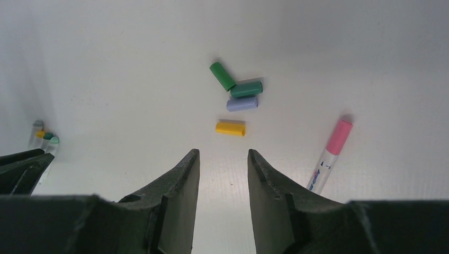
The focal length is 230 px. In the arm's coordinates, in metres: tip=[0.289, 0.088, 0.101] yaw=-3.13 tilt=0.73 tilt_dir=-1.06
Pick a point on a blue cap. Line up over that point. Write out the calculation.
Blue cap: pixel (245, 103)
Spot straight below the gripper: (259, 121)
Error right in the picture: about -0.013 m
Error up in the picture: about 0.019 m
Picture right, in the arm's axes = (cos(yaw), sin(yaw)) = (cos(-3.13), sin(-3.13)) = (-1.000, -0.012)
Picture up, in the arm's axes = (-sin(yaw), cos(yaw)) = (0.012, -1.000)
Move = error right * picture right + error up * picture up = -0.013 * (-1.000, -0.012) + 0.019 * (0.012, -1.000) = (0.013, -0.019) m
Goal = tip + move = (0.289, 0.088) + (0.013, -0.019) = (0.302, 0.069) m
Length of the move = sqrt(0.013^2 + (-0.019)^2) = 0.023 m
Already lined up (within 0.02 m)? 0.023 >= 0.02, so no
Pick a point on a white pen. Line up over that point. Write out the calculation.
White pen: pixel (342, 130)
Spot straight below the gripper: (259, 121)
Error right in the picture: about 0.075 m
Error up in the picture: about 0.001 m
Picture right, in the arm's axes = (cos(yaw), sin(yaw)) = (cos(-3.13), sin(-3.13)) = (-1.000, -0.012)
Picture up, in the arm's axes = (-sin(yaw), cos(yaw)) = (0.012, -1.000)
Move = error right * picture right + error up * picture up = 0.075 * (-1.000, -0.012) + 0.001 * (0.012, -1.000) = (-0.075, -0.002) m
Goal = tip + move = (0.289, 0.088) + (-0.075, -0.002) = (0.214, 0.086) m
Length of the move = sqrt((-0.075)^2 + (-0.002)^2) = 0.075 m
Already lined up (within 0.02 m)? 0.075 >= 0.02, so no
